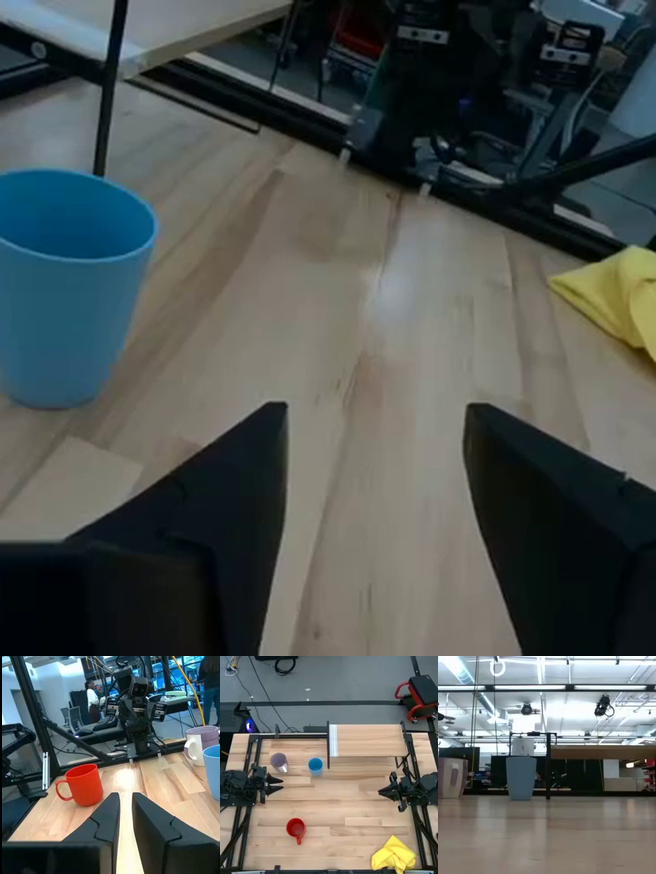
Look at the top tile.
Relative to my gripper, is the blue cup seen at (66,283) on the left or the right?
left
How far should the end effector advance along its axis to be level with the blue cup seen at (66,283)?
approx. 145 mm
